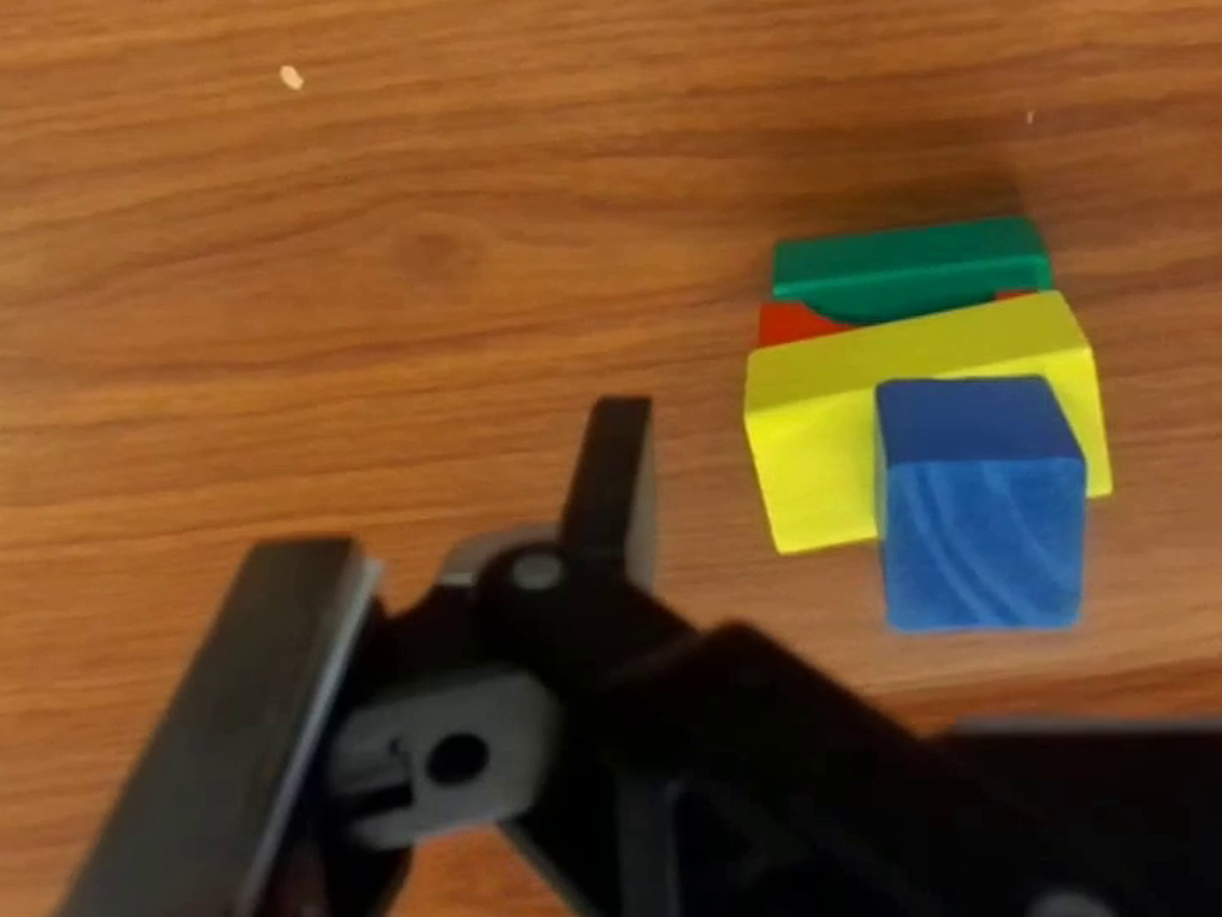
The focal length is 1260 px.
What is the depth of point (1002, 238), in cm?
27.3
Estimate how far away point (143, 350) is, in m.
0.31
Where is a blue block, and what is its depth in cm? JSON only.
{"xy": [983, 521], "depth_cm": 17.7}
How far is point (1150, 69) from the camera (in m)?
0.28
